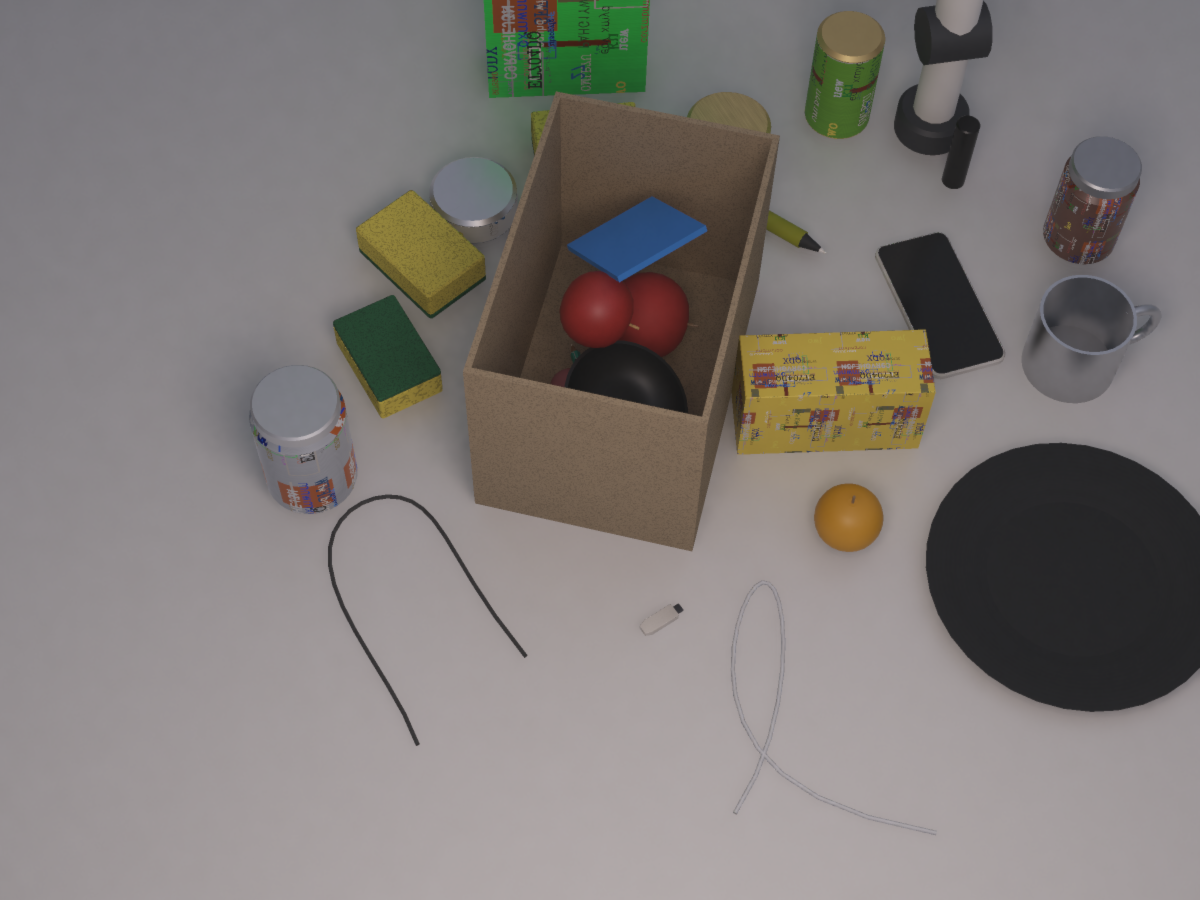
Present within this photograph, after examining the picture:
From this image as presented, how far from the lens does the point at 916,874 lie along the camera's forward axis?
1.551 meters

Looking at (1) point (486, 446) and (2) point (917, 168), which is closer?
(1) point (486, 446)

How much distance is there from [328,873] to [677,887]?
0.282 m

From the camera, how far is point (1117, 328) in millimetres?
1773

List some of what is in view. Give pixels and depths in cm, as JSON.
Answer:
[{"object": "phone", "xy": [940, 304], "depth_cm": 182.4}, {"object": "plug", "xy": [660, 619], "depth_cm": 165.4}]

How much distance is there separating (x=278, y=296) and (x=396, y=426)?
188 mm

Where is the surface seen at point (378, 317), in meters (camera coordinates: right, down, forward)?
(-0.206, -0.123, 1.775)

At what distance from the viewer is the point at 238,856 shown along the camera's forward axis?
1.552m

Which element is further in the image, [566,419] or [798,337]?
[798,337]

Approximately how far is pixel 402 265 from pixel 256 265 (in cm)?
15.2

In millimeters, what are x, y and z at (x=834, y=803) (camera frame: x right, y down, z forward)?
(193, 291, 1577)

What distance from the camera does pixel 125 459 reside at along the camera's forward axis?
1736mm

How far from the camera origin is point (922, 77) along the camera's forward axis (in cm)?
186.6

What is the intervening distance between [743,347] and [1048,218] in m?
0.372

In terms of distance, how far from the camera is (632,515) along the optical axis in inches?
65.58

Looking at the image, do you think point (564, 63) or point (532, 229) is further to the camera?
point (564, 63)

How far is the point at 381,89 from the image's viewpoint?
1959mm

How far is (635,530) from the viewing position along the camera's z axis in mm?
1688
